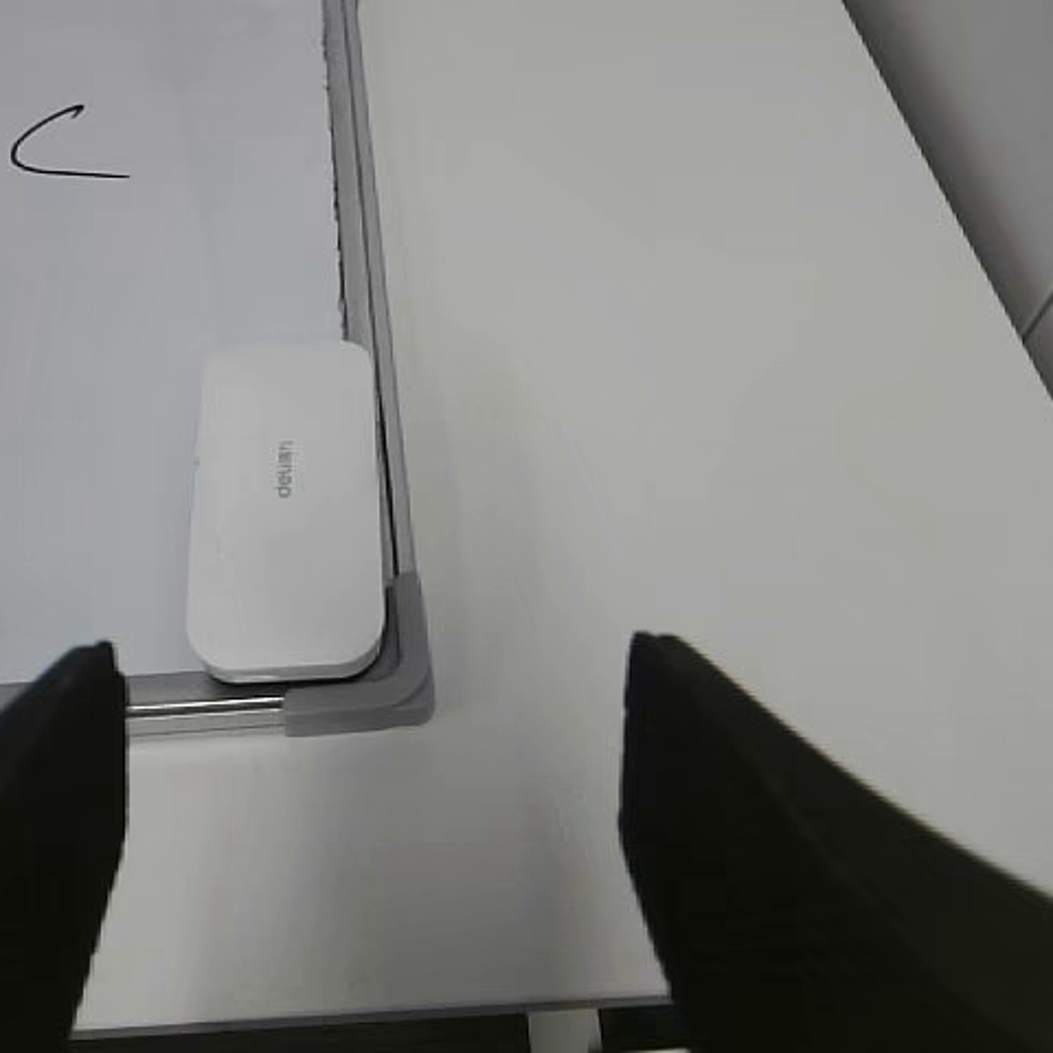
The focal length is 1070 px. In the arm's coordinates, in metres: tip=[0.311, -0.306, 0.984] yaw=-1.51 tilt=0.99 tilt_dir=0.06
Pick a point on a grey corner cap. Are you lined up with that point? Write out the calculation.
Grey corner cap: pixel (409, 670)
Going straight down, the gripper lands at: (353, 982)
Error right in the picture ≈ 0.017 m
Error up in the picture ≈ 0.084 m
Picture right, in the arm's axes = (cos(yaw), sin(yaw)) = (cos(-1.51), sin(-1.51)) = (0.061, -0.998)
Picture up, in the arm's axes = (-sin(yaw), cos(yaw)) = (0.998, 0.061)
Move = error right × picture right + error up × picture up = 0.017 × (0.061, -0.998) + 0.084 × (0.998, 0.061) = (0.085, -0.012) m
Target = tip + move = (0.311, -0.306) + (0.085, -0.012) = (0.396, -0.318) m
Length of the move = √(0.085² + (-0.012)²) = 0.086 m
Lined up (within 0.02 m)? 0.086 ≥ 0.02, so no
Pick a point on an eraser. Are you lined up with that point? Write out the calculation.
Eraser: pixel (284, 512)
Going straight down, the gripper lands at: (353, 982)
Error right in the picture ≈ -0.022 m
Error up in the picture ≈ 0.140 m
Picture right, in the arm's axes = (cos(yaw), sin(yaw)) = (cos(-1.51), sin(-1.51)) = (0.061, -0.998)
Picture up, in the arm's axes = (-sin(yaw), cos(yaw)) = (0.998, 0.061)
Move = error right × picture right + error up × picture up = -0.022 × (0.061, -0.998) + 0.140 × (0.998, 0.061) = (0.138, 0.030) m
Target = tip + move = (0.311, -0.306) + (0.138, 0.030) = (0.449, -0.276) m
Length of the move = √(0.138² + 0.030²) = 0.141 m
Lined up (within 0.02 m)? 0.141 ≥ 0.02, so no
